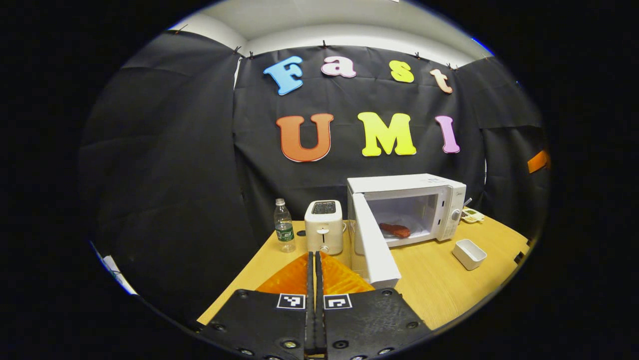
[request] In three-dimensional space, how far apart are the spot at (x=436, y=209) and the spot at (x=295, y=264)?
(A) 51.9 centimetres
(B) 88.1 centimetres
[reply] A
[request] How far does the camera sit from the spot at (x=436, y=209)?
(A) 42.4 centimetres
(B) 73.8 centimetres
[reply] A
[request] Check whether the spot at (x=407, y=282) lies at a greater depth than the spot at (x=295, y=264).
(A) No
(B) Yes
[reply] B
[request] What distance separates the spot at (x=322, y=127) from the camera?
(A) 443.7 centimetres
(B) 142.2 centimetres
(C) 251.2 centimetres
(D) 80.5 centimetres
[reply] D
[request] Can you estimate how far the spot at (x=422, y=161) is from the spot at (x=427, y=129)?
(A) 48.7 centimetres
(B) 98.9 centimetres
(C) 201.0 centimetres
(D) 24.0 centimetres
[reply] D
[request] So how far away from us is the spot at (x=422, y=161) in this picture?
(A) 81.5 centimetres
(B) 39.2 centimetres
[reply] A
